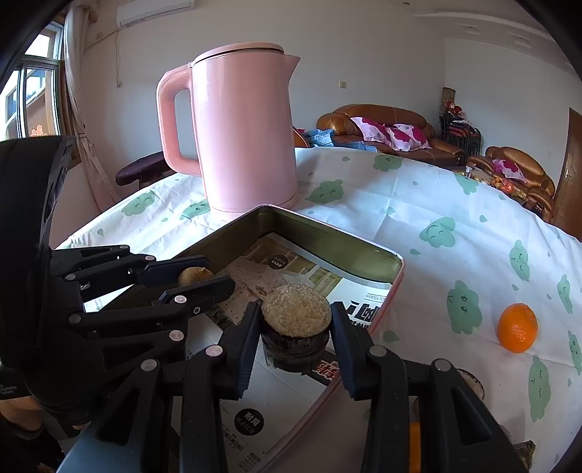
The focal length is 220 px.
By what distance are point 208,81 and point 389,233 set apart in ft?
0.93

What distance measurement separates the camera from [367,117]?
223.2 cm

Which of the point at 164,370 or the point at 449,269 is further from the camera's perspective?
the point at 449,269

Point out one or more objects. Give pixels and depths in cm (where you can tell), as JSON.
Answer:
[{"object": "pink kettle", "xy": [247, 131], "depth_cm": 22.6}, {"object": "loose orange", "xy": [517, 328]}, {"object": "patterned tablecloth", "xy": [419, 203], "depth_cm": 27.5}]

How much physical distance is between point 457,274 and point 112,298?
37.8cm

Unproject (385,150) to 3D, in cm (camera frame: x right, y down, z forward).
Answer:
(86.4, -95.3, 183.8)

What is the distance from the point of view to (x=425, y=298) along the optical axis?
0.18m

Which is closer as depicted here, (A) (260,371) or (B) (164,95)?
(A) (260,371)

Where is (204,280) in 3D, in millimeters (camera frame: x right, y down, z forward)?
(-56, 19, 133)

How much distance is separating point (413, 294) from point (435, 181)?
0.20 meters

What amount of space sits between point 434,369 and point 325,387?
82 millimetres

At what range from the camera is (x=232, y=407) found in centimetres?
11.4

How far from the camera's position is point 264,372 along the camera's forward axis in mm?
135

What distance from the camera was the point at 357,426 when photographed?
0.336 feet

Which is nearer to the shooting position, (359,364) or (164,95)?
(359,364)

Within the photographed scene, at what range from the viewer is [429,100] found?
269.8 cm

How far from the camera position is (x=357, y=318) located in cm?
16.1

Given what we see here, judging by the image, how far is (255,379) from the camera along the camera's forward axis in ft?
0.43
